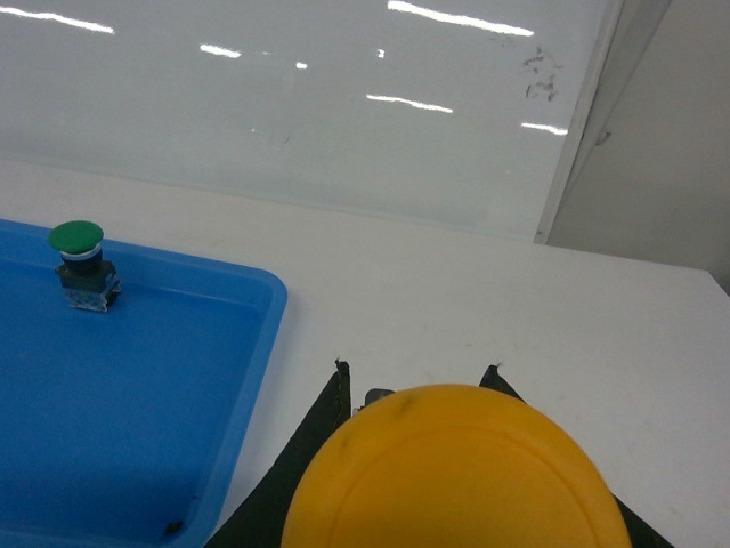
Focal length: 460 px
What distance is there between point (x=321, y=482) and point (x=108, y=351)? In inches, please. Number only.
14.6
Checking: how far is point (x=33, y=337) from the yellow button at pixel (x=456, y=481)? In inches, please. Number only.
16.5
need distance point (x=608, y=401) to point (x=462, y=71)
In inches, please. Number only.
16.0
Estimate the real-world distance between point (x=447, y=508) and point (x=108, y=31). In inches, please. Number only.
25.0
